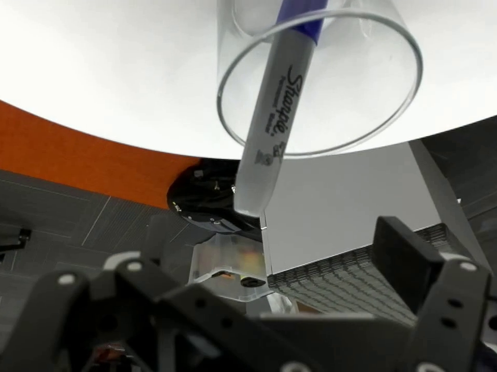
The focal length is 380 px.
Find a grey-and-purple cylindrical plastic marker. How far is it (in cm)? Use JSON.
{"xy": [295, 42], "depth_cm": 15.7}
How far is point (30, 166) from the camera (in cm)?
162.7
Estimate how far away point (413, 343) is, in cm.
7.6
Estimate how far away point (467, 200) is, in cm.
172.5
